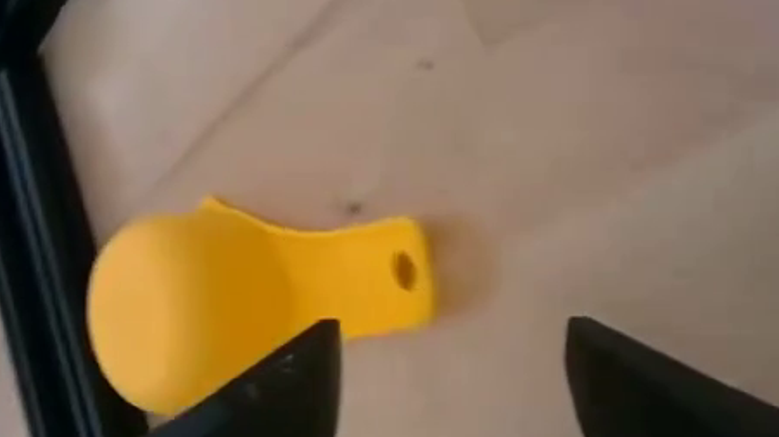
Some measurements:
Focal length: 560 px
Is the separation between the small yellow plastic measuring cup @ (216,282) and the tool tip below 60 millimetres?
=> No.
